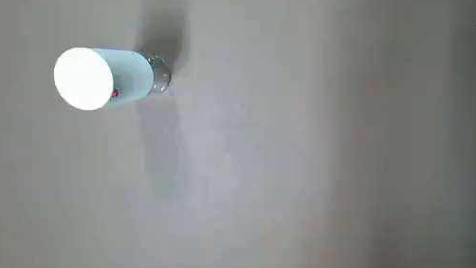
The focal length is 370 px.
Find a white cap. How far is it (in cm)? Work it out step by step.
Pixel: (82, 72)
Endpoints: (83, 47), (83, 109)
Span in pixels = 109 − 47 = 62 px
Real span ≈ 5.9 cm
Distance = focal length × real span / span in pixels = 370 × 5.9 / 62 = 35.2 cm
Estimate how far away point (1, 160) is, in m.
0.572
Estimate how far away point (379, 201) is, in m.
0.573
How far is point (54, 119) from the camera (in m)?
0.550
